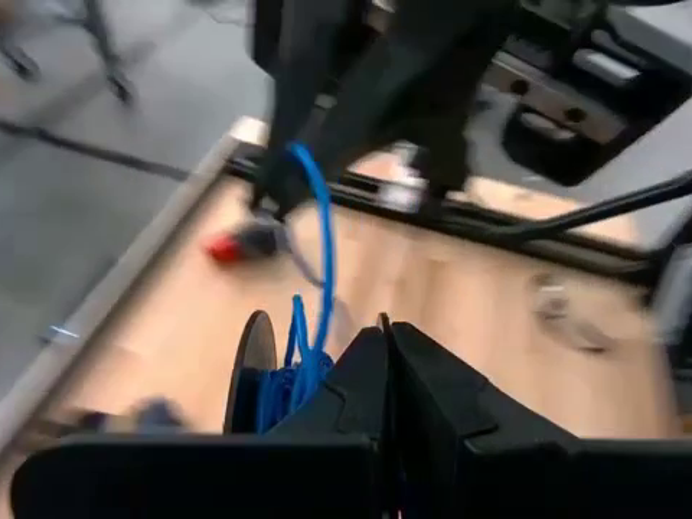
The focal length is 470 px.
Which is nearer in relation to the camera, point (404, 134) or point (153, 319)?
point (404, 134)

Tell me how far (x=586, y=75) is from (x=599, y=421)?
573mm

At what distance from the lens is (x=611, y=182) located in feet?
7.10

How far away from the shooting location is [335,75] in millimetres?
139

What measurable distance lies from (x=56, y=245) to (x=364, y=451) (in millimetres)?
1946

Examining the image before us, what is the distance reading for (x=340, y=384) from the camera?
0.07m

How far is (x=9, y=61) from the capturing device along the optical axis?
7.804 feet

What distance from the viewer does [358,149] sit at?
13.2cm

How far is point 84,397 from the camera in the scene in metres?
0.55

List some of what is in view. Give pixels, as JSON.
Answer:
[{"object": "spool", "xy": [251, 388]}]

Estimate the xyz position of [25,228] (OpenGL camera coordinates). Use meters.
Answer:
(-1.195, 0.115, -1.708)

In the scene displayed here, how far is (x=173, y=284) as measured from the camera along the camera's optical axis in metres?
0.67

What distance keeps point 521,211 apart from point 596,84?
0.73 m

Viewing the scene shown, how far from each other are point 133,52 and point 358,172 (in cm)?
237.3

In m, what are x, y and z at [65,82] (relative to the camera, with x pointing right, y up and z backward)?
(-1.434, 0.902, -2.351)

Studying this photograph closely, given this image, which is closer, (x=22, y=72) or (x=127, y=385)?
(x=127, y=385)

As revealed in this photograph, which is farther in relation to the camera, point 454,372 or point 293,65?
point 293,65

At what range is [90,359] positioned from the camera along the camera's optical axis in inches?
22.74
